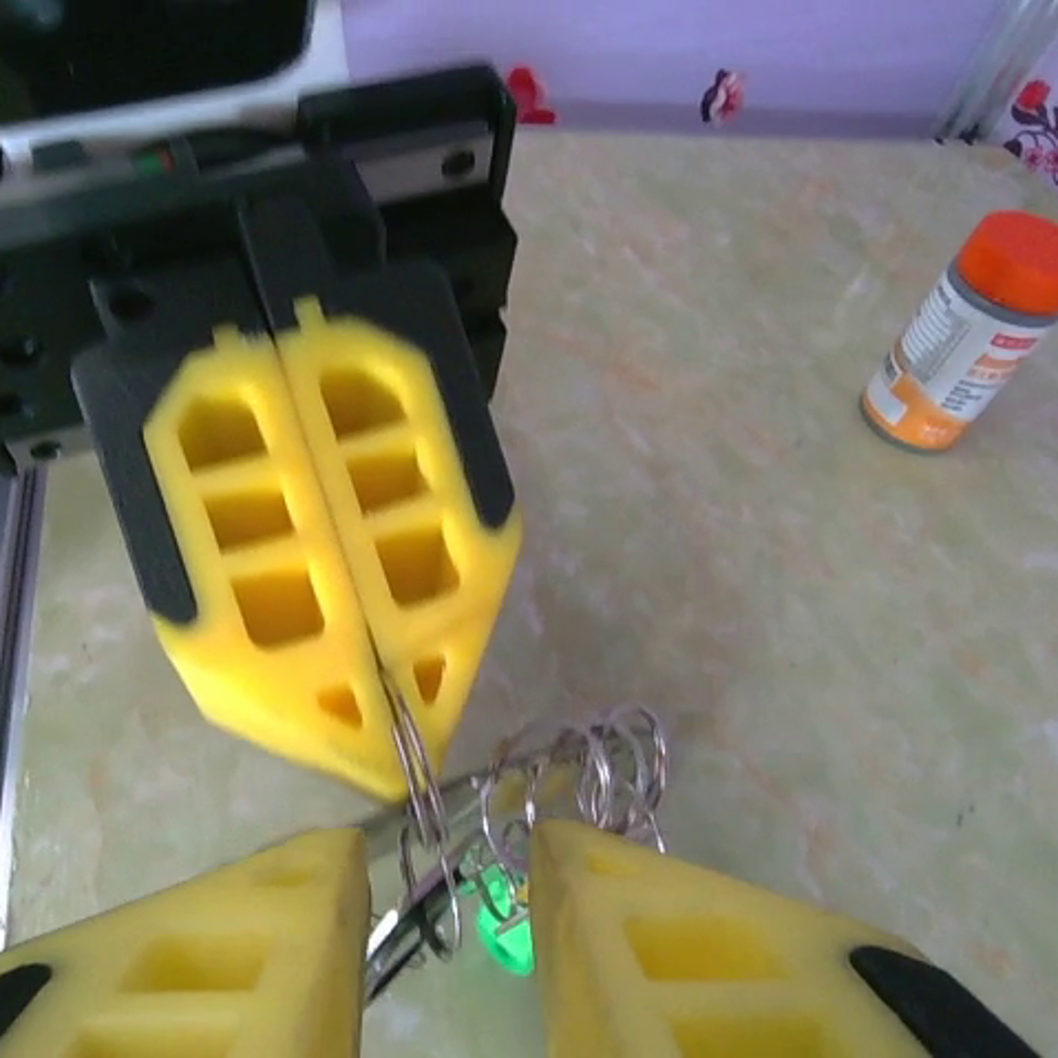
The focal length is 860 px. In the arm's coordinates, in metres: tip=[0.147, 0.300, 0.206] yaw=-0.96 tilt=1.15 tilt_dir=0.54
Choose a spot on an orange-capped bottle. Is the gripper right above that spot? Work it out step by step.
Orange-capped bottle: pixel (968, 330)
Spot straight below the gripper: below the picture
Offset right in the picture ≈ 0.260 m
Offset up in the picture ≈ 0.283 m
Picture right, in the arm's axes = (cos(yaw), sin(yaw)) = (cos(-0.96), sin(-0.96)) = (0.574, -0.819)
Picture up, in the arm's axes = (-sin(yaw), cos(yaw)) = (0.819, 0.574)
Move = offset right × picture right + offset up × picture up = 0.260 × (0.574, -0.819) + 0.283 × (0.819, 0.574) = (0.381, -0.050) m
Goal = tip + move = (0.147, 0.300) + (0.381, -0.050) = (0.528, 0.250) m
Distance to move = √(0.381² + (-0.050)²) = 0.384 m
Lined up (within 0.02 m)? 0.384 ≥ 0.02, so no
